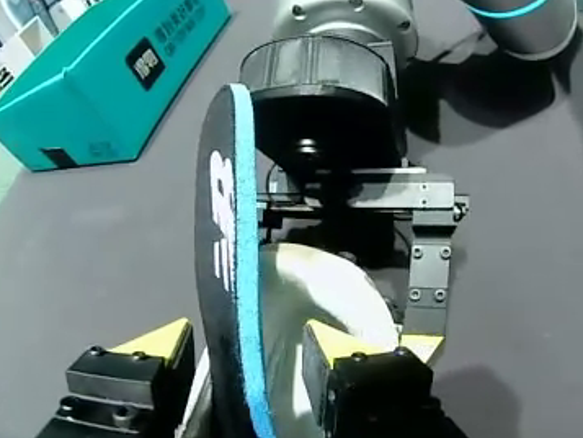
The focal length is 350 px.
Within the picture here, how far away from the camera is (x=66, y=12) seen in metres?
3.540

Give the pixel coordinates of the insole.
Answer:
(229, 232)

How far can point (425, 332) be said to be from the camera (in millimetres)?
144

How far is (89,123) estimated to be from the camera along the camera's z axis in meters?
0.337

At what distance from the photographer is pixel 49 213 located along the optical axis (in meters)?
0.390

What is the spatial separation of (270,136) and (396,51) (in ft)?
0.367

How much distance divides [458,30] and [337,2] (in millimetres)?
279

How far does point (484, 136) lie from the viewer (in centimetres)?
25.5

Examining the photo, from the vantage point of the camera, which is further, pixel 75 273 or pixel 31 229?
pixel 31 229

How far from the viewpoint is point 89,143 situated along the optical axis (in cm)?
37.0

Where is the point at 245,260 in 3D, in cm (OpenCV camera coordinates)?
(-1.2, 1.1, 8.8)

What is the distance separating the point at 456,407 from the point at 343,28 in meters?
0.224

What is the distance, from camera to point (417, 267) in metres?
0.156

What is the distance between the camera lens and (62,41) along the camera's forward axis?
0.501 metres

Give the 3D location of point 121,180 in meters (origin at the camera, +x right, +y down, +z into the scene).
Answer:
(-0.200, -0.044, 0.373)

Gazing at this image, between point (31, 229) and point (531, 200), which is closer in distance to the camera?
point (531, 200)

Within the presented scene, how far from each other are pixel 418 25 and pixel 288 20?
0.930 ft

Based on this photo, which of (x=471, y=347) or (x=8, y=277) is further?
(x=8, y=277)
